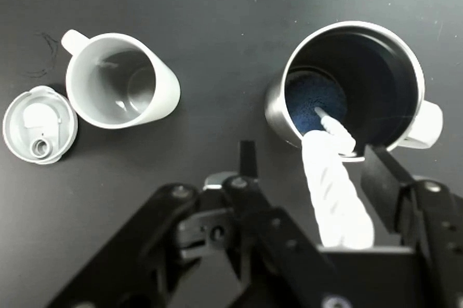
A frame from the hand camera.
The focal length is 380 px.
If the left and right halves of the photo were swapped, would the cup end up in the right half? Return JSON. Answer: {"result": "yes"}
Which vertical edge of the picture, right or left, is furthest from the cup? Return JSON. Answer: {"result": "right"}
